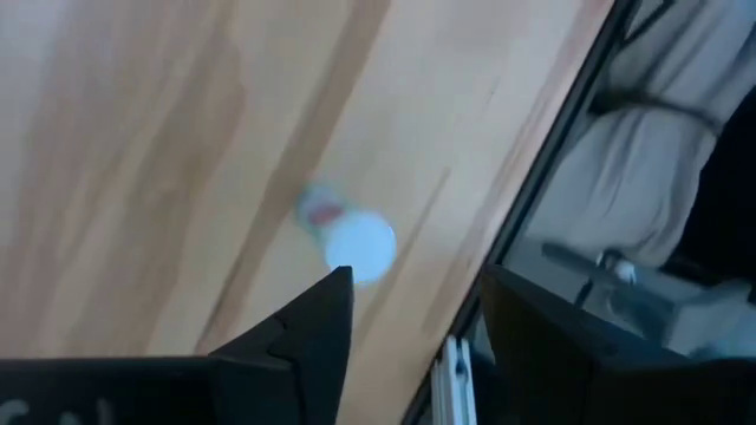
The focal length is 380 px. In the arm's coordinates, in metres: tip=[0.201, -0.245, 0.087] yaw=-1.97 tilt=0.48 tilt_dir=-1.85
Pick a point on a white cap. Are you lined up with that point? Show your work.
White cap: at (360, 237)
Where the gripper would land: (367, 245)
Error right in the image ≈ -0.002 m
Error up in the image ≈ 0.004 m
Image right, in the arm's axes = (cos(yaw), sin(yaw)) = (cos(-1.97), sin(-1.97)) = (-0.389, -0.921)
Image up, in the arm's axes = (-sin(yaw), cos(yaw)) = (0.921, -0.389)
Move = error right × image right + error up × image up = -0.002 × (-0.389, -0.921) + 0.004 × (0.921, -0.389) = (0.004, 0.000) m
Target = tip + move = (0.201, -0.245) + (0.004, 0.000) = (0.205, -0.245) m
Length of the move = √(0.004² + 0.000²) = 0.004 m
Lined up (within 0.02 m)? 0.004 < 0.02, so yes
